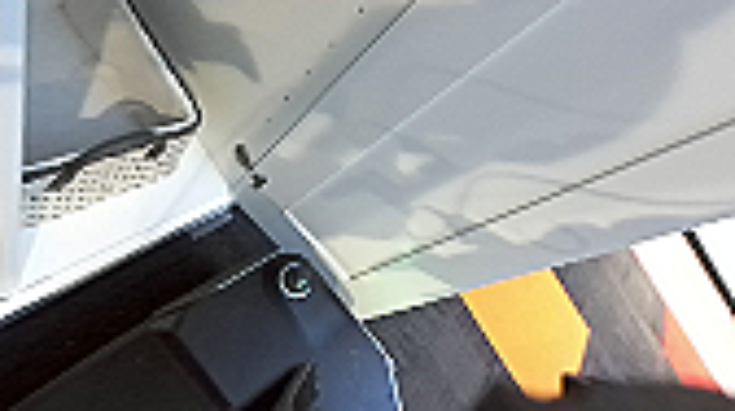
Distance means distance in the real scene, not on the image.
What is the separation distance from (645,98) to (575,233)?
0.173 meters

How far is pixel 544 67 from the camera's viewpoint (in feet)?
1.291

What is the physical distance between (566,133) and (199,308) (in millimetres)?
505

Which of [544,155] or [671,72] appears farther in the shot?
[544,155]

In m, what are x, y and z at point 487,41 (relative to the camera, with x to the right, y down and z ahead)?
(0.131, -0.182, 0.407)

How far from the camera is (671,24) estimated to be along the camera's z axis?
0.328 metres

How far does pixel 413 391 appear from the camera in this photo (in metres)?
1.044

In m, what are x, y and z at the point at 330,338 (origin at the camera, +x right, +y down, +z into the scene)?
(-0.050, 0.194, 0.622)

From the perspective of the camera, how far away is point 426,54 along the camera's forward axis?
448 millimetres

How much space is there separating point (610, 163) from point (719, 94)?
0.103 metres

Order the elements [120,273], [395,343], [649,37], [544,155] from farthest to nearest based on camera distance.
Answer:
[395,343] → [120,273] → [544,155] → [649,37]

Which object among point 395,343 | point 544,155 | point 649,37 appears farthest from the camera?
point 395,343

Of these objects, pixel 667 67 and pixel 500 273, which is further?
pixel 500 273

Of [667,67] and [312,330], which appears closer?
[667,67]

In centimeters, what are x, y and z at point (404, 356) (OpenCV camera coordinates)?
(11.6, 38.1, 106.6)

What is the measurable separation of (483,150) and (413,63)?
0.442 ft

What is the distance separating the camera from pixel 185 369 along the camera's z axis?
1.702ft

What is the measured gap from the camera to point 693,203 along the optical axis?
0.393 meters

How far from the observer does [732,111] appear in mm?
341

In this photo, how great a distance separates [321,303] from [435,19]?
44.2 centimetres

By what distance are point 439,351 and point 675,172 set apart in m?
0.883

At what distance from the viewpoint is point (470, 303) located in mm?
1233

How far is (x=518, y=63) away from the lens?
1.325 feet
